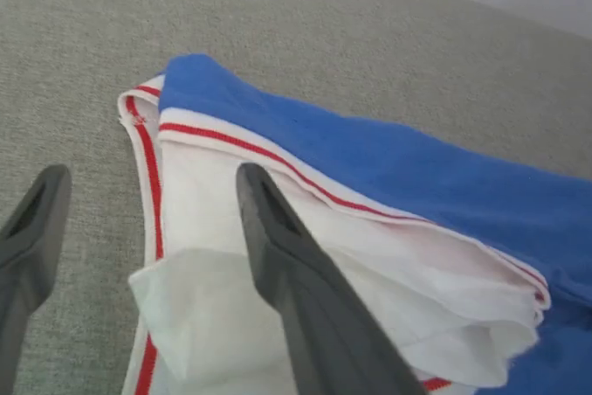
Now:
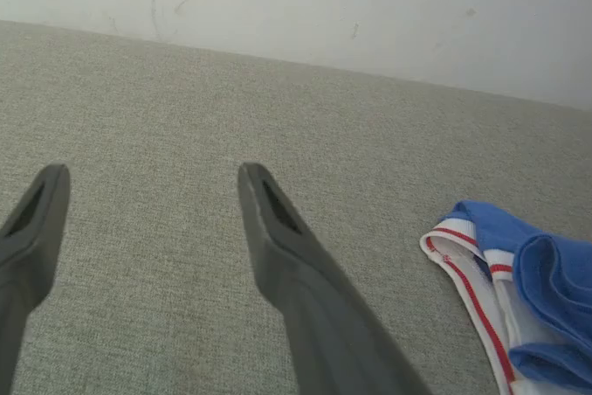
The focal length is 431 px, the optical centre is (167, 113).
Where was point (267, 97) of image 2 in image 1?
out of view
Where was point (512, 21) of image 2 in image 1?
out of view
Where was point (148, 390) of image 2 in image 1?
[55, 329]
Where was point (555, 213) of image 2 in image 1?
[480, 113]
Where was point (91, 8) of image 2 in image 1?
out of view
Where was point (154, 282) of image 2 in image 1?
hidden
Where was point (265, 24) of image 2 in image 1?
out of view
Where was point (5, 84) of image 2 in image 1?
out of view
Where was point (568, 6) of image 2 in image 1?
out of view
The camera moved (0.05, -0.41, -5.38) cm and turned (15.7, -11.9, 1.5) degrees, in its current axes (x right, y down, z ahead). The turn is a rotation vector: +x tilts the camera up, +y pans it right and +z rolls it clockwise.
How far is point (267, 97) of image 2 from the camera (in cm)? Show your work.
In image 1: out of view, so can't triangulate
Estimated depth ≈ 36.6 cm
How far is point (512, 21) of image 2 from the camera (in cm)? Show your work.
In image 1: out of view, so can't triangulate
Estimated depth ≈ 51.3 cm
